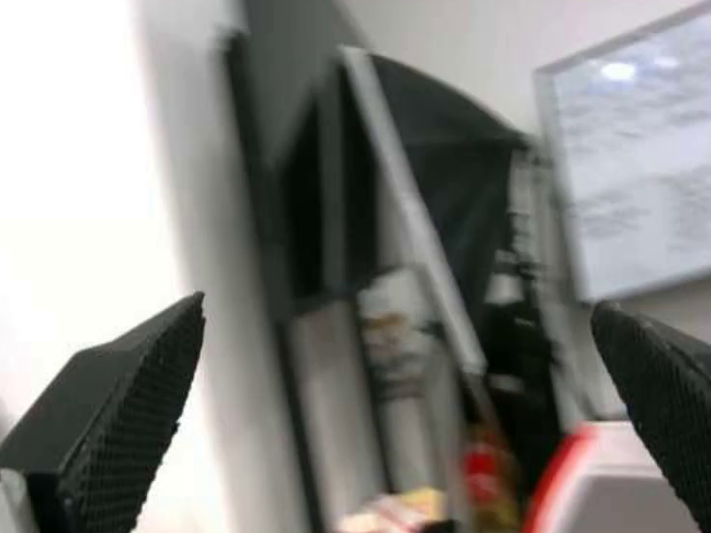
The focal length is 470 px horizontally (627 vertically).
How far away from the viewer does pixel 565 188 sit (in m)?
2.203

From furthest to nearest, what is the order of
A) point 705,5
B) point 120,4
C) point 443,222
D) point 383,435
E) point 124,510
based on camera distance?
1. point 705,5
2. point 383,435
3. point 443,222
4. point 120,4
5. point 124,510

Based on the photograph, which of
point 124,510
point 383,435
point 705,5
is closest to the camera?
point 124,510

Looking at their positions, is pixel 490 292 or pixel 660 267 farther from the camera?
pixel 660 267

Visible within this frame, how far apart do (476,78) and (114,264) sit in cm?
201.4

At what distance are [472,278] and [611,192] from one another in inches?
52.45

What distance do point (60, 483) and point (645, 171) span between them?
2.461m

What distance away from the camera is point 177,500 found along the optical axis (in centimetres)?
77.2

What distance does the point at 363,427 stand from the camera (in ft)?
4.169

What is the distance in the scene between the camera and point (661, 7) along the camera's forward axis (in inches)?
84.25

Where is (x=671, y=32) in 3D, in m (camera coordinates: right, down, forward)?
(1.389, -0.772, 2.058)

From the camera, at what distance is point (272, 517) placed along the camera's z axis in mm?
865

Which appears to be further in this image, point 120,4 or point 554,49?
point 554,49

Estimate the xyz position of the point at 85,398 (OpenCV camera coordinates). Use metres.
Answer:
(-0.048, 0.018, 0.082)

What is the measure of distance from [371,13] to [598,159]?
1277 mm

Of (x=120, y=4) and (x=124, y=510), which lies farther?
(x=120, y=4)

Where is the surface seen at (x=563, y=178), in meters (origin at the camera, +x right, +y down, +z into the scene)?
(0.980, -0.311, 2.204)

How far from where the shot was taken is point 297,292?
2.860 feet

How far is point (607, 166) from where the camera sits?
214.1cm

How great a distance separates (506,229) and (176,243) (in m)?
0.829

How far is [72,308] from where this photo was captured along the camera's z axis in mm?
849

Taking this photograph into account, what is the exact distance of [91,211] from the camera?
0.811 m
